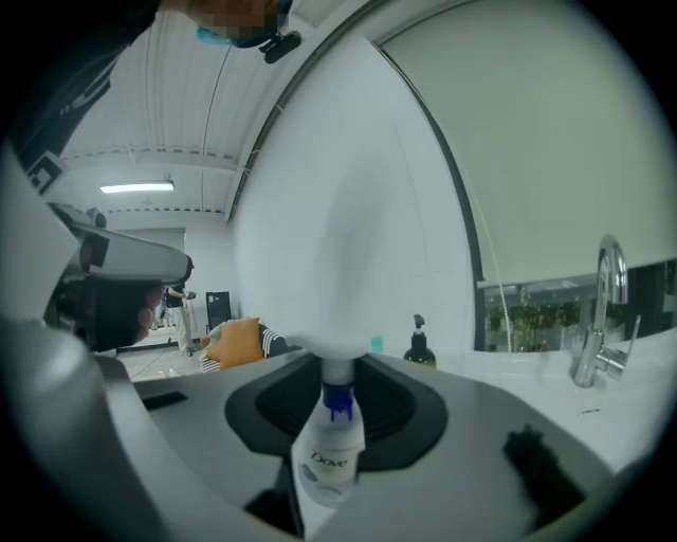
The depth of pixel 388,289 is 448 millimeters.
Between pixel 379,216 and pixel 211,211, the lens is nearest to pixel 379,216.
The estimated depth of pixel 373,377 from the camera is 80 millimeters.
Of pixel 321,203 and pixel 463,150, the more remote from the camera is pixel 321,203.
